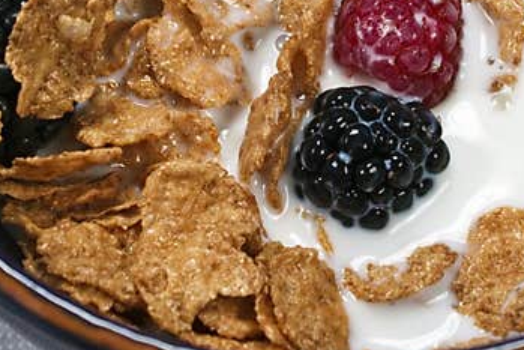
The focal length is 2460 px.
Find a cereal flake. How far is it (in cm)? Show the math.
Location: (194, 242)
Edge pixels: (180, 334), (204, 161)
Span in pixels = sqrt((204 - 180)^2 + (334 - 161)^2) = 175 px
Actual span: about 2.3 cm
Depth = focal length * actual span / span in pixels = 2460 * 2.3 / 175 = 32.3 cm
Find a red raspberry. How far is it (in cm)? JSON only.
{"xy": [401, 29], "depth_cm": 33.8}
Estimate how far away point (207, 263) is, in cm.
32.3
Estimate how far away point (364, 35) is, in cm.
33.9
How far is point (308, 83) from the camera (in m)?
0.343
